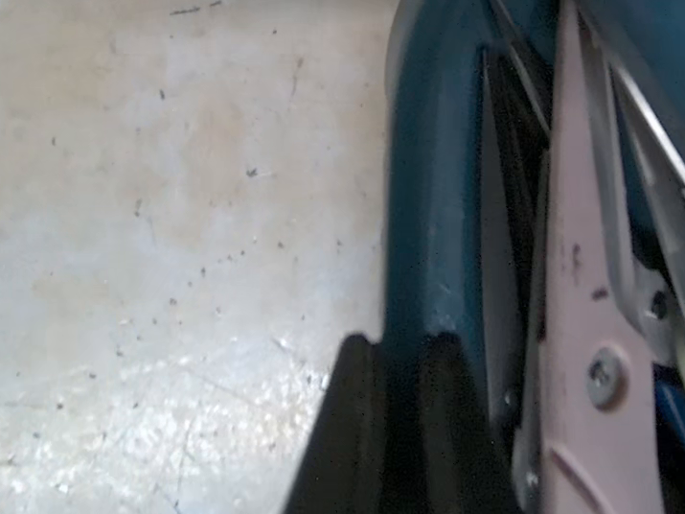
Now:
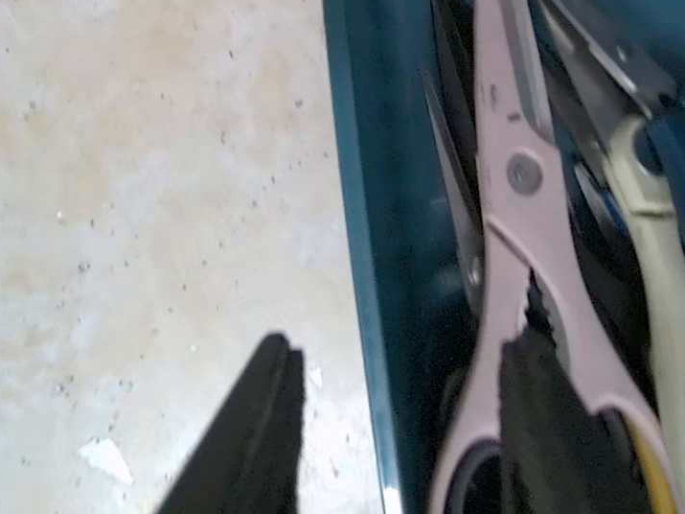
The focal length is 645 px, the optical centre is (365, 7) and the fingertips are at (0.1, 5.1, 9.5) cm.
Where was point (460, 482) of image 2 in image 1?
out of view
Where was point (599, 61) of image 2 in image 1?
out of view
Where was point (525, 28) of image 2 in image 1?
[613, 159]
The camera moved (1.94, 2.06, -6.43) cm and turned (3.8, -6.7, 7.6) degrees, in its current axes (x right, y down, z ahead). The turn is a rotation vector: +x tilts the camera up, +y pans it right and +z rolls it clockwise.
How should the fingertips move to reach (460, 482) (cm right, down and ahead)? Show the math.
Same point in image 1: out of view, so can't triangulate
Depth ≈ 16.6 cm
Right of the camera ≈ 2.4 cm
Down from the camera ≈ 11.4 cm
From the fingertips = (right, down, depth) - fingertips = (2.4, 11.4, 16.6) - (0.1, 5.1, 9.5) = (2.3, 6.3, 7.1) cm
Would closing now pinch that exact spot? no
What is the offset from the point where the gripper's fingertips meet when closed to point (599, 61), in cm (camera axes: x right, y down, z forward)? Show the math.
Same point in image 1: out of view, so can't triangulate
Depth ≈ 19.2 cm
Right of the camera = (x - centre x) · depth / focal length = (599 - 365) · 19.2 / 645 = 7.0 cm
Down from the camera = (y - centre y) · depth / focal length = (61 - 7) · 19.2 / 645 = 1.6 cm
From the fingertips = (right, down, depth) - fingertips = (7.0, 1.6, 19.2) - (0.1, 5.1, 9.5) = (6.9, -3.5, 9.7) cm
Would closing now pinch that exact spot? no
